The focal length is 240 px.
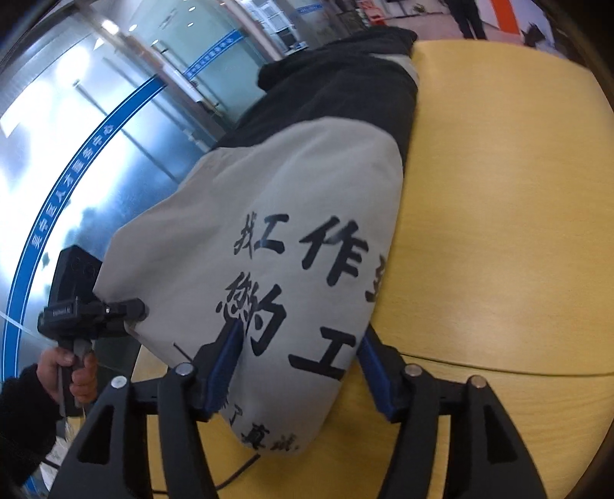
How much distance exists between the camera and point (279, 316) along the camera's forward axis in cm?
9.8

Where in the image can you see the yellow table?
(498,230)

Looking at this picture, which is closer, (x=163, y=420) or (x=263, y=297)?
(x=163, y=420)

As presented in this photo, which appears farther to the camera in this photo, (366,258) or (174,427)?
(366,258)

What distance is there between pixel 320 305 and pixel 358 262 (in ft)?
0.086

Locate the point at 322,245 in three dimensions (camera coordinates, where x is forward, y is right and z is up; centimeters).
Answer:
(10.4, 1.2, 0.7)

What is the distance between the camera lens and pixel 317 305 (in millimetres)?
97

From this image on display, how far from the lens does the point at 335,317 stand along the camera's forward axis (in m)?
0.097

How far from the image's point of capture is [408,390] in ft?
0.204

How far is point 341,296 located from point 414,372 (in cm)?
4.5

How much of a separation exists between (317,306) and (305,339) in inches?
0.58

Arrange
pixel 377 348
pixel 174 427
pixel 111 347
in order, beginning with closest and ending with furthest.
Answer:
pixel 174 427, pixel 377 348, pixel 111 347

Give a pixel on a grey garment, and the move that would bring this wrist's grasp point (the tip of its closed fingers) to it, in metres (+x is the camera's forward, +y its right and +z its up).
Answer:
(299,215), offset (-0.016, 0.001, 0.059)

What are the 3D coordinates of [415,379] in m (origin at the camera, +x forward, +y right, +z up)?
(0.063, 0.039, -0.039)

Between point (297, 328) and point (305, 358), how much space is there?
0.013 metres

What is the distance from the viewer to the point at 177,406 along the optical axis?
0.171 feet

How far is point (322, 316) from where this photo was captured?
9.6 cm

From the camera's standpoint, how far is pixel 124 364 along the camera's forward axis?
931 millimetres

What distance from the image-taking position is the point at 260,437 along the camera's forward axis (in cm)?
9.0
